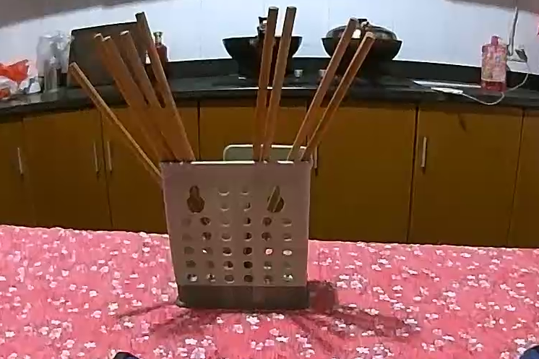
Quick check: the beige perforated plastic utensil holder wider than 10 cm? yes
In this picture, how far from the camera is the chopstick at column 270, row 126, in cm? Close to 35 cm.
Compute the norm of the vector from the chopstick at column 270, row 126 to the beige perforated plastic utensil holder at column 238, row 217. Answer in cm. Best guess: 9 cm.
